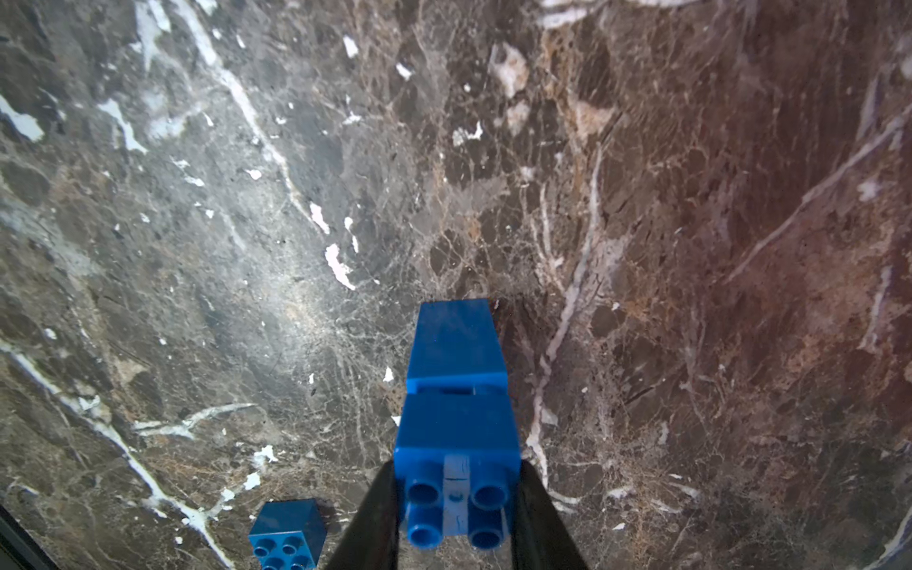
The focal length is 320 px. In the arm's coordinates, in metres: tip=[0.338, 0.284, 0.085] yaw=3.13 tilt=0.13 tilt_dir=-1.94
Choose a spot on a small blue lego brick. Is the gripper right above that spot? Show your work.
Small blue lego brick: at (286, 535)
Spot straight below the gripper: (453, 474)
Error right in the picture ≈ -0.092 m
Error up in the picture ≈ -0.103 m
Picture right, in the arm's axes = (cos(yaw), sin(yaw)) = (cos(3.13), sin(3.13)) = (-1.000, 0.012)
Picture up, in the arm's axes = (-sin(yaw), cos(yaw)) = (-0.012, -1.000)
Move = error right × picture right + error up × picture up = -0.092 × (-1.000, 0.012) + (-0.103) × (-0.012, -1.000) = (0.093, 0.102) m
New position = tip + move = (0.338, 0.284) + (0.093, 0.102) = (0.431, 0.386) m
Distance to move = √(0.093² + 0.102²) = 0.138 m
Lined up (within 0.02 m)? 0.138 ≥ 0.02, so no
